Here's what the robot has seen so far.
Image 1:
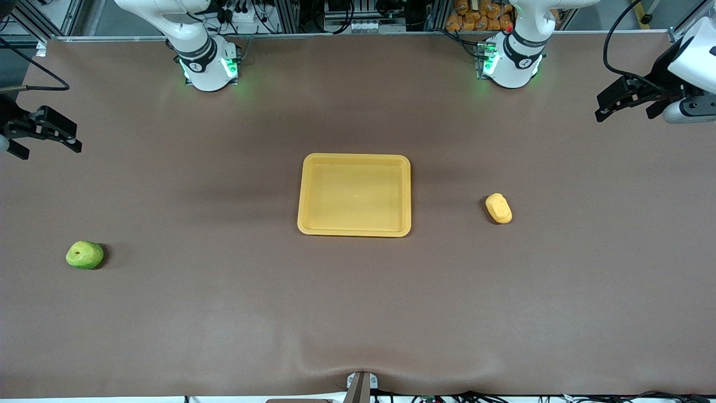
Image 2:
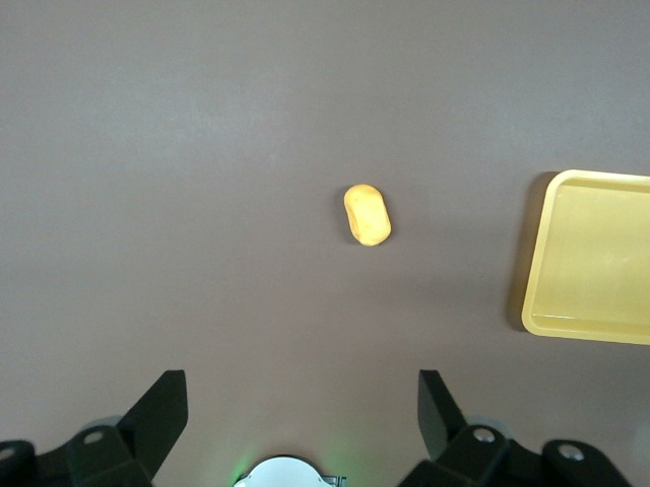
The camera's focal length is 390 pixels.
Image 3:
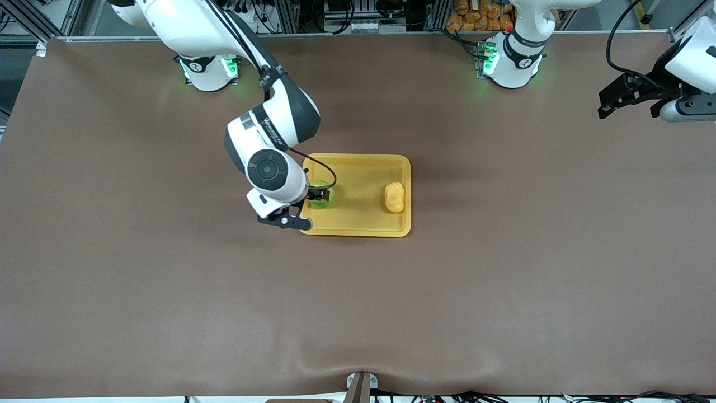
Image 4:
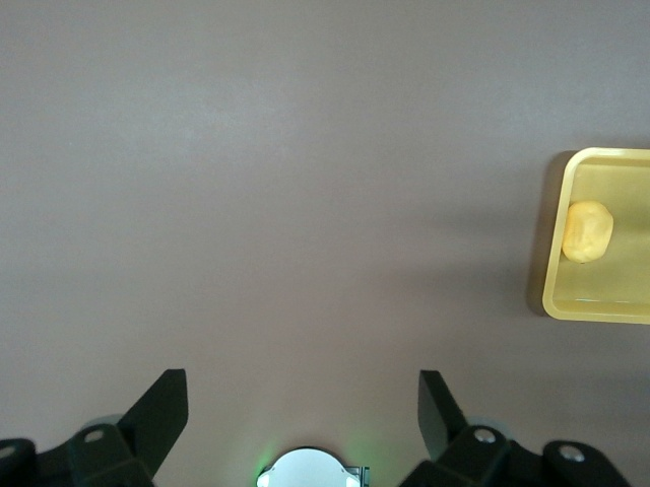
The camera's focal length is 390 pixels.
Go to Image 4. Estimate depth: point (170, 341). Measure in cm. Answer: 66.7 cm
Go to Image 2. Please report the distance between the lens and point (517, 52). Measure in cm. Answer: 55.6 cm
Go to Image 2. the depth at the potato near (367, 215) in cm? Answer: 55.3 cm
